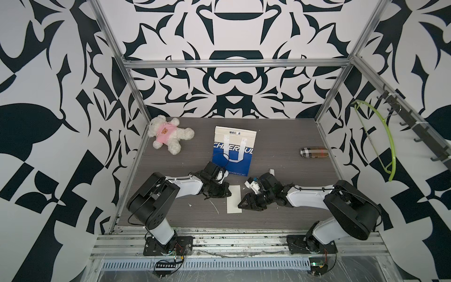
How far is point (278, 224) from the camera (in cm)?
81.5
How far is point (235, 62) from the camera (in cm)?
95.0
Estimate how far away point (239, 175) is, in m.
0.930
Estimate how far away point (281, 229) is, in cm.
80.2
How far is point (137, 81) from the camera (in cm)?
102.0
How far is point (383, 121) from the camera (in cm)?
71.7
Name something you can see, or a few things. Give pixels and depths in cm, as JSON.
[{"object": "green clothes hanger", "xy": [386, 168], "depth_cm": 71.2}, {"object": "black electronics board", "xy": [161, 265], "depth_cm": 73.6}]
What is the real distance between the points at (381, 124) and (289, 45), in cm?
54.1
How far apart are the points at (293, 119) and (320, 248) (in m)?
0.841
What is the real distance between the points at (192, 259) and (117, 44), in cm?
103.8
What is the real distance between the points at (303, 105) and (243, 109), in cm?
39.8
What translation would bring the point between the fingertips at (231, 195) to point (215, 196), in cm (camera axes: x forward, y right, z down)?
-6.7, -7.1, -1.4
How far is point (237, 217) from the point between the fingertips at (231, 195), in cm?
10.8
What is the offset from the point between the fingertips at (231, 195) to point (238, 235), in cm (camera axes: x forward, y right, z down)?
-10.3, 2.8, 14.5
